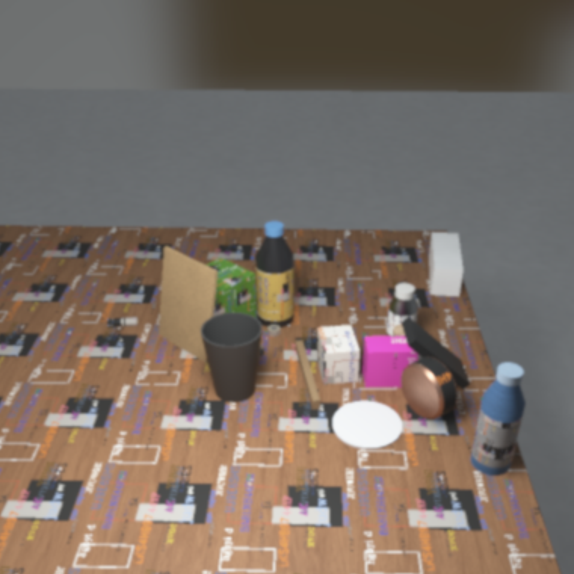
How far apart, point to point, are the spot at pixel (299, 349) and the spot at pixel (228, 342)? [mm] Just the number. 126
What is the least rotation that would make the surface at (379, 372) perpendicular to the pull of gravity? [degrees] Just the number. 90
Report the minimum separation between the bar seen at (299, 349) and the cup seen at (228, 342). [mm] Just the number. 74
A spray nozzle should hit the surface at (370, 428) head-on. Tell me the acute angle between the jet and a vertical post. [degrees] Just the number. 0
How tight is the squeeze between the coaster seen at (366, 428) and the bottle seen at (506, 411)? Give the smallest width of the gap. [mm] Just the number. 99
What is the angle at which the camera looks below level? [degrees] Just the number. 31
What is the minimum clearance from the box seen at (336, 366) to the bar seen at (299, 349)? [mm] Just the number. 16
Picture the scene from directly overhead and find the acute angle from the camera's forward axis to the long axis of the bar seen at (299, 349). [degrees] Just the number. 8
